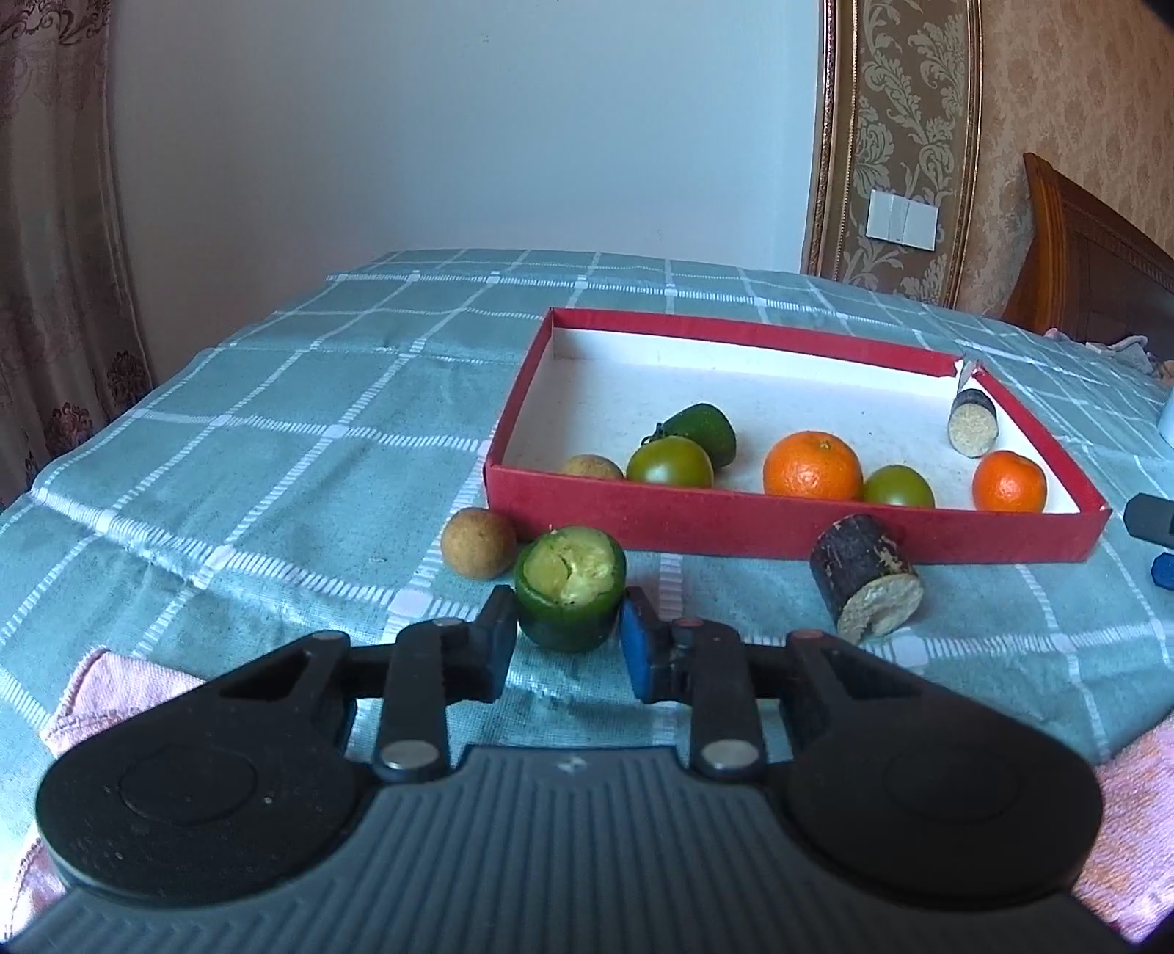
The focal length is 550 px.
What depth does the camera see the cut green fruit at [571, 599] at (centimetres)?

14.2 cm.

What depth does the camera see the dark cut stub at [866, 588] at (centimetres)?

15.8 cm.

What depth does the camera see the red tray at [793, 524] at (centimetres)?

19.1 cm.

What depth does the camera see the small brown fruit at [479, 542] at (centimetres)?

18.5 cm.

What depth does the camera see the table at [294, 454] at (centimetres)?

26.2 cm.

